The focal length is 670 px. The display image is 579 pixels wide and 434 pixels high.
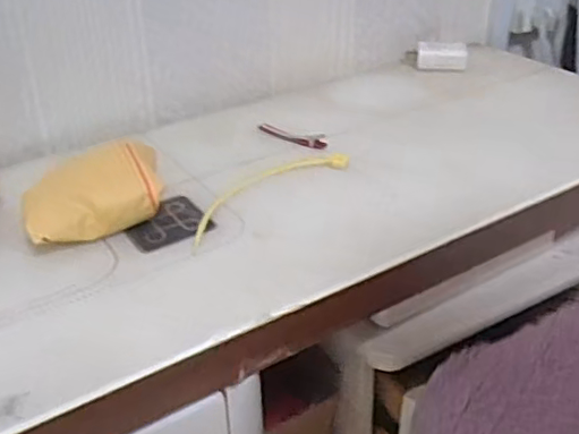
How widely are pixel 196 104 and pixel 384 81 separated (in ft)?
0.79

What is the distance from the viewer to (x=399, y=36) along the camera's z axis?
2.813 ft

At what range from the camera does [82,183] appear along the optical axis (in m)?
0.52

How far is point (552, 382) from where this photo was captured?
0.40 meters

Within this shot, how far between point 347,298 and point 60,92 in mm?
358

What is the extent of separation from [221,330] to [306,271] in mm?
80

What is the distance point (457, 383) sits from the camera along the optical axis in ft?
1.49

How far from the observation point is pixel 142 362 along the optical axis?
1.364 feet

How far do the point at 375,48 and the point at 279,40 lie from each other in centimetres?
14.4

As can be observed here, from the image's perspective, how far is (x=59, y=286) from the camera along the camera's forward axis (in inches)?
18.89

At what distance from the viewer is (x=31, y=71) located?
24.57 inches

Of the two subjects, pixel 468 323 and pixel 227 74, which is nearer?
pixel 468 323

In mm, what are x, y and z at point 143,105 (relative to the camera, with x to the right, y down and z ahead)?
(-154, -117, 696)

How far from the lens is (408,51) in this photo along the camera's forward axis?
2.826 feet

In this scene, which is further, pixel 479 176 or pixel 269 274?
pixel 479 176

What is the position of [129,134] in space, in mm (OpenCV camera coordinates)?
(-167, -86, 693)

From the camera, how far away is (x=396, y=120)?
0.71 m

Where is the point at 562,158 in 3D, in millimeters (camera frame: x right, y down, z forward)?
(259, -56, 644)

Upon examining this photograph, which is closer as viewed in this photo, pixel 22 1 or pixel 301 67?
pixel 22 1

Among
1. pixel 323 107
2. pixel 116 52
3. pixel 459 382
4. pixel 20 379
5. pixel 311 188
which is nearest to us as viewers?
pixel 20 379

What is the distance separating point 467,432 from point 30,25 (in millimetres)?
504

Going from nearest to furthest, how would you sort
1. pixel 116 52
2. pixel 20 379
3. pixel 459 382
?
pixel 20 379, pixel 459 382, pixel 116 52

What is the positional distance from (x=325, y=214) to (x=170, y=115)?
24.9cm
